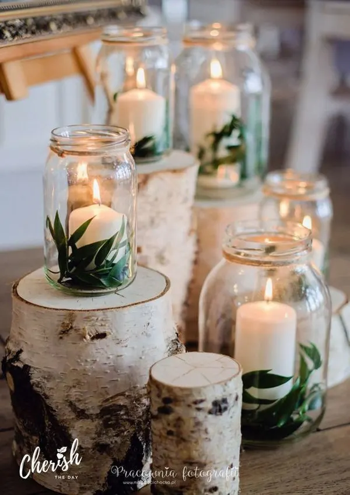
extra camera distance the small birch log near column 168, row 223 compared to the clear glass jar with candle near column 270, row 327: 20 cm
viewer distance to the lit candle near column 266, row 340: 125 cm
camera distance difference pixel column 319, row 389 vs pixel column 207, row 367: 18 cm
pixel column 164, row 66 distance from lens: 151 cm
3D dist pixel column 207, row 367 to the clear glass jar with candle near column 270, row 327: 14 cm
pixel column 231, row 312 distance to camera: 133 cm
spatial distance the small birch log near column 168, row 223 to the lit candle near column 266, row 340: 26 cm
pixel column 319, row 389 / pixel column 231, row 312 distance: 14 cm
